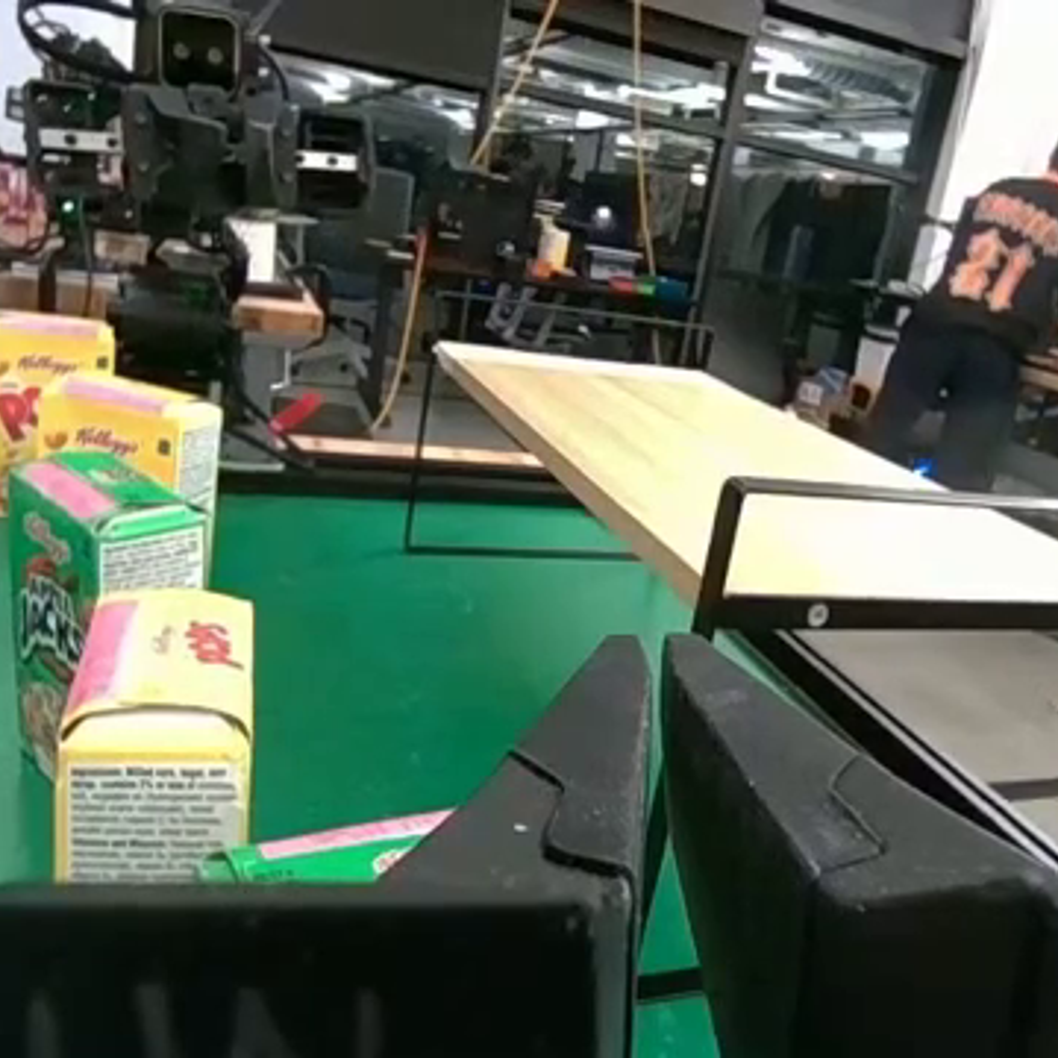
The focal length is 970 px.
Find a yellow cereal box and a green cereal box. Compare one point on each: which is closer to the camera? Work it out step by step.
Yellow cereal box: pixel (136, 421), depth ≈ 44.8 cm
Green cereal box: pixel (104, 530), depth ≈ 31.6 cm
Comparison: 31.6 < 44.8
Closer: green cereal box
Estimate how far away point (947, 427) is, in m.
3.400
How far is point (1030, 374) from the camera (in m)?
3.226
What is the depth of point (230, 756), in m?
0.207
